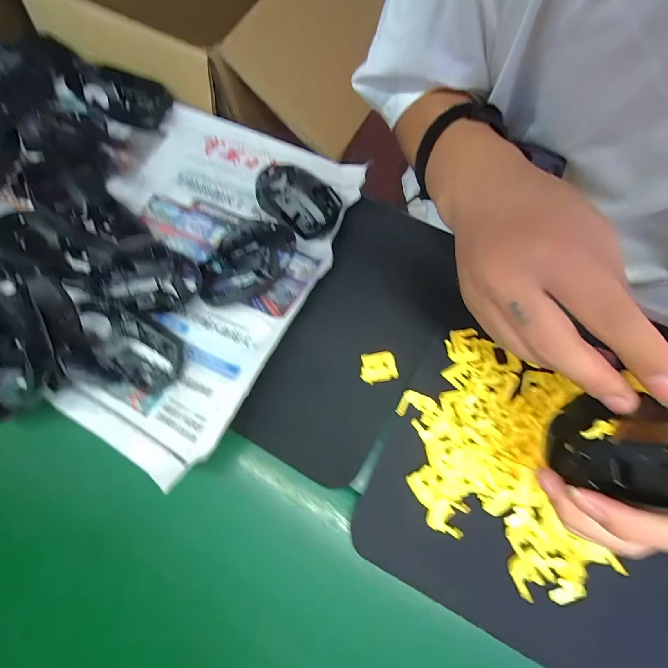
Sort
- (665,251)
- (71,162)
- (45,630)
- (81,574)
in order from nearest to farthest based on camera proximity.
(665,251), (45,630), (81,574), (71,162)

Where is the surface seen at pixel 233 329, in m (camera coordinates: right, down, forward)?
(-0.105, -0.004, 0.331)

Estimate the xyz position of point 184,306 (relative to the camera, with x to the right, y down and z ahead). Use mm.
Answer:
(-160, -29, 340)

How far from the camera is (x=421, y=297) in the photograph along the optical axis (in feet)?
1.16

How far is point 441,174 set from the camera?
0.750ft

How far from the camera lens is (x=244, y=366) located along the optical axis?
1.010 feet

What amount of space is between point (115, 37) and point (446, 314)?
57.2 cm

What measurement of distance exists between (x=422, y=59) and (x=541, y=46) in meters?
0.08

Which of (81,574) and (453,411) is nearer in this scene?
(453,411)

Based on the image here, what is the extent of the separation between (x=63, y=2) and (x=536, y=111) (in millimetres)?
601

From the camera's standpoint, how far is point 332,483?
0.981 feet

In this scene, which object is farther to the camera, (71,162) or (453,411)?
(71,162)

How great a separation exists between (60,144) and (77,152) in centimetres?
1.5

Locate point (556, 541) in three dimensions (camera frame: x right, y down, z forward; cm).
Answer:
(18.6, 17.3, 26.4)

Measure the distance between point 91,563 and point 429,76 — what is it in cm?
57.4

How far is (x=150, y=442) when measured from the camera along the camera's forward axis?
0.954 feet

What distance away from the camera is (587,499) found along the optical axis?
0.15 meters

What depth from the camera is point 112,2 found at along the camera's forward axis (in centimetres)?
36.4

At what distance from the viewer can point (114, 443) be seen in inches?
11.67

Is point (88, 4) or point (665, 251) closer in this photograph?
point (665, 251)

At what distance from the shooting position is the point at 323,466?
12.06 inches

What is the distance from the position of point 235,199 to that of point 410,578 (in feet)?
1.41

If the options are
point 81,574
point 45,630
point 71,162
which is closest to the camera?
point 45,630
